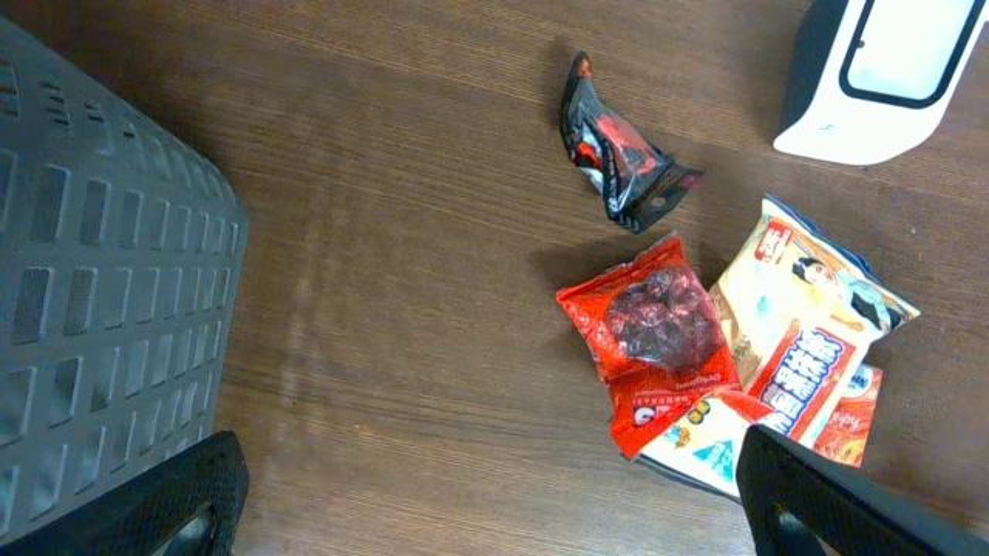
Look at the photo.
Lining the jaws up with the grey basket at [125, 215] requires a translation of 16.2 centimetres to the left and 0.1 centimetres up.
Measured along the approach axis, the fingertips are short of the grey basket at [125, 215] by 13.7 centimetres.
